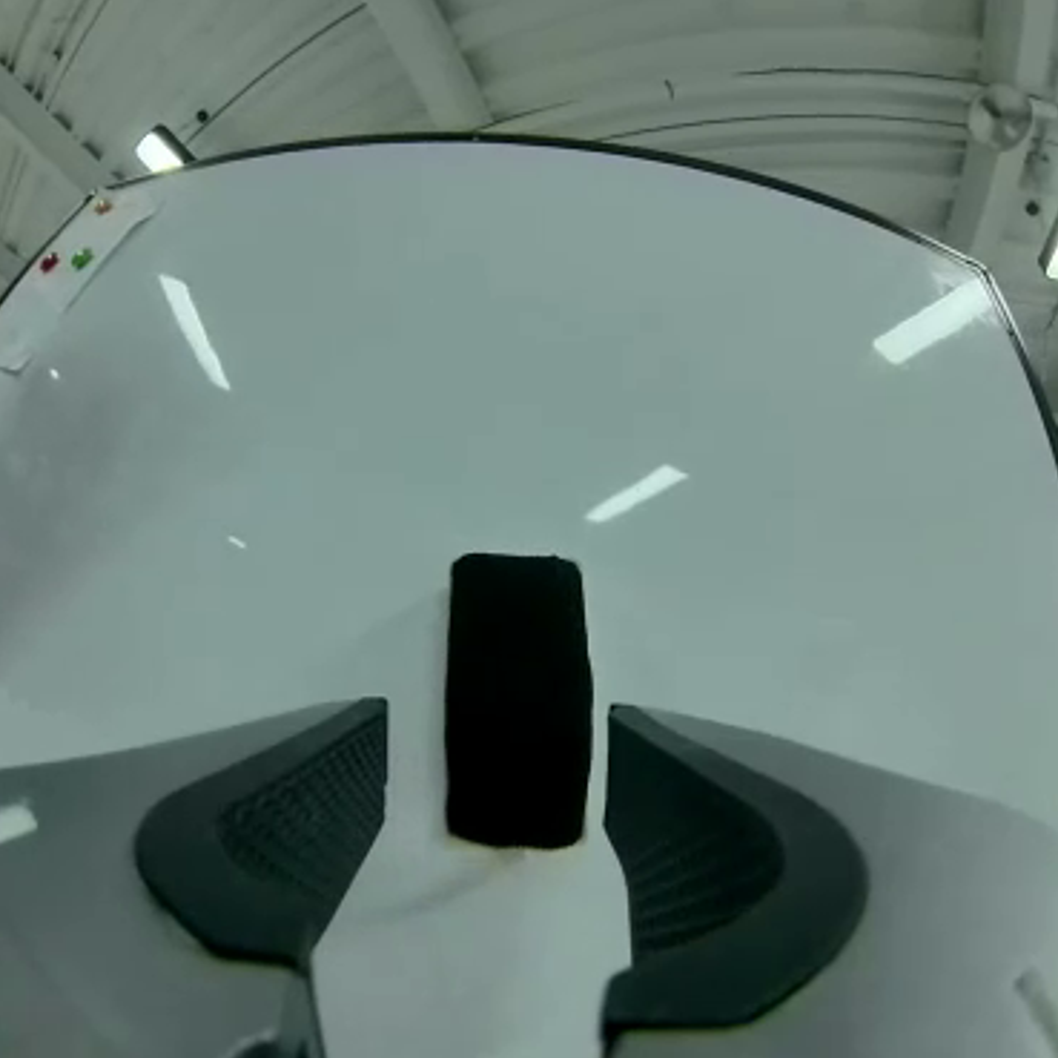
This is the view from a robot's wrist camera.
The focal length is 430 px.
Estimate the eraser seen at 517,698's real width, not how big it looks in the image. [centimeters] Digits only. 5.6
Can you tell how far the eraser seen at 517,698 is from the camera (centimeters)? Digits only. 15.7
